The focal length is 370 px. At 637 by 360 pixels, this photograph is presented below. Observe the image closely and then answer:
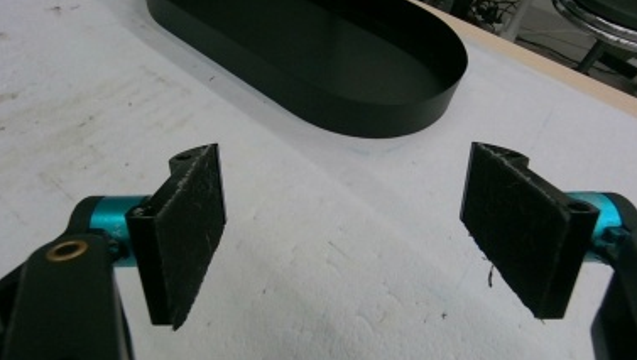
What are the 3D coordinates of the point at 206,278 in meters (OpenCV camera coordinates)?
(-0.053, 0.047, 0.173)

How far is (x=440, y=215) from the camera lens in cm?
21.4

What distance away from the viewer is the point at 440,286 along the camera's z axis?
0.18 meters

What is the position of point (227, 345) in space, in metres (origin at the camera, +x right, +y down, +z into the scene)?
(-0.039, 0.071, 0.155)

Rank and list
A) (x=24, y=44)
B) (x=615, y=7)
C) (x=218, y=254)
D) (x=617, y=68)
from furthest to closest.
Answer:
1. (x=617, y=68)
2. (x=615, y=7)
3. (x=24, y=44)
4. (x=218, y=254)

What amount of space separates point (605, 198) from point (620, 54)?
2098 mm

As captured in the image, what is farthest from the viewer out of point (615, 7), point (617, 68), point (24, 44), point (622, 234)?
point (617, 68)

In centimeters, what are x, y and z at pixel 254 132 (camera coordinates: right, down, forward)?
(-4.2, -3.1, 23.8)

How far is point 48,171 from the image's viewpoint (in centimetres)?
20.0

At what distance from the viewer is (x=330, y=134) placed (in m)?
0.24

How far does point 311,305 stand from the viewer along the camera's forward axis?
171mm

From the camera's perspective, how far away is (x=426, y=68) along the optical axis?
1.008 ft

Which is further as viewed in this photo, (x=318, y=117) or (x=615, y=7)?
(x=615, y=7)

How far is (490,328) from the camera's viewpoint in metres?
0.17

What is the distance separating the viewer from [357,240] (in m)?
0.20

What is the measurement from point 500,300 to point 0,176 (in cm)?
27.0

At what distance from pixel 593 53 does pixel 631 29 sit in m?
0.18

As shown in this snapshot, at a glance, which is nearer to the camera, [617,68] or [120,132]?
[120,132]

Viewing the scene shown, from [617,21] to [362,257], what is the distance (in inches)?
34.98

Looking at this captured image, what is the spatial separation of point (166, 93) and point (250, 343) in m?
0.18

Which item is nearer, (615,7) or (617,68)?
(615,7)

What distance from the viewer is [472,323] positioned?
0.17 meters

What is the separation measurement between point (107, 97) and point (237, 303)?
0.558 ft
